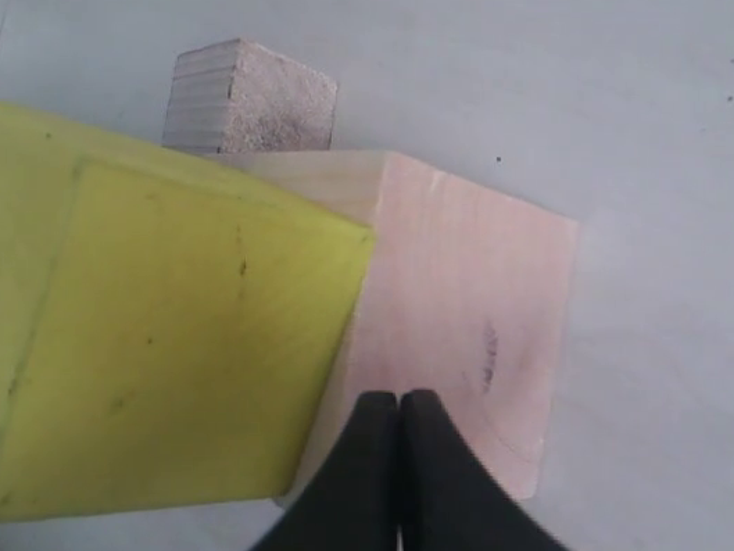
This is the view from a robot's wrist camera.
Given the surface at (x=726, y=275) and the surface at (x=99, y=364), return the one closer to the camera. the surface at (x=99, y=364)
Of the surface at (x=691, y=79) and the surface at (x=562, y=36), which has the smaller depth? the surface at (x=691, y=79)
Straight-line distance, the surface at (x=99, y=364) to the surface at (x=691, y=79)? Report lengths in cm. 16 cm
